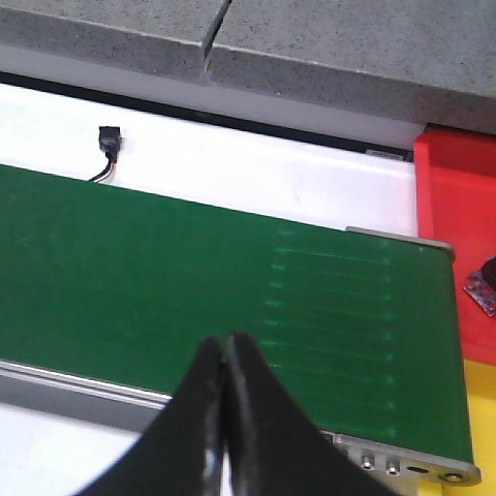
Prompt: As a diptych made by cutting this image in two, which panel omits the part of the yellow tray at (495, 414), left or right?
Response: Left

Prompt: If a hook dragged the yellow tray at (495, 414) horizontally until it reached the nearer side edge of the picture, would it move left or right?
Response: Right

